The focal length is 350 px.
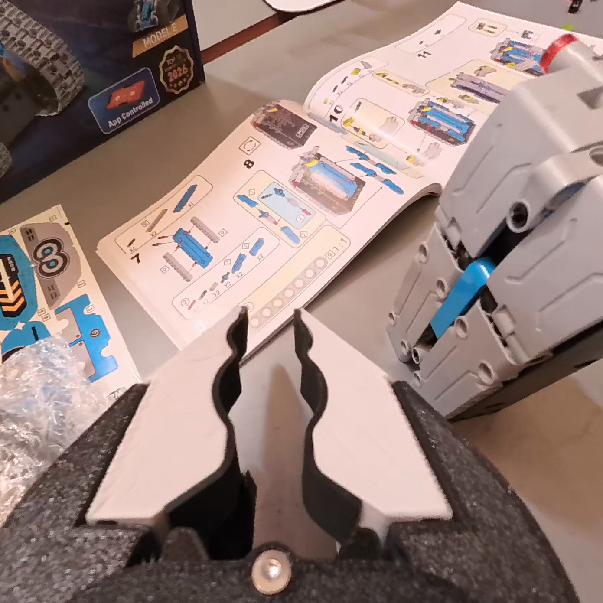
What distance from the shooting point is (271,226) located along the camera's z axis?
0.21 metres

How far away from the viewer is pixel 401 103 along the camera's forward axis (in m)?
0.26

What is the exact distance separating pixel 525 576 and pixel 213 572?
49 mm

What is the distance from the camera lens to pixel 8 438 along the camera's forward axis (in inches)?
4.67

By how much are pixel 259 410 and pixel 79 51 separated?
251 millimetres

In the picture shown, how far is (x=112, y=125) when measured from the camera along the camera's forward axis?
27.4cm

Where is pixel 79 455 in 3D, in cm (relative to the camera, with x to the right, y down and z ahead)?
(-4.7, 3.3, 6.6)

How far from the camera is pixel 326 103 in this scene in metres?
0.27

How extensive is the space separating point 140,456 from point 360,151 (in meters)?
0.21

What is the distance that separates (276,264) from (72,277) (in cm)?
12.8

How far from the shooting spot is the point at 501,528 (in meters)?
0.06

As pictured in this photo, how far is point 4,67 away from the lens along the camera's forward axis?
0.683 feet

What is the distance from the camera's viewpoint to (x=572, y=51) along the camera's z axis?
9.4cm

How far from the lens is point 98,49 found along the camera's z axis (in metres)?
0.24

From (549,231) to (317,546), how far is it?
134 mm

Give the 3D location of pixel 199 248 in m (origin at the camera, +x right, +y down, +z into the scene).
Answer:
(-0.063, -0.030, 0.212)

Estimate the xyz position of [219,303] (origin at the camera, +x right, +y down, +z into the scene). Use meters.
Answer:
(-0.047, 0.003, 0.192)
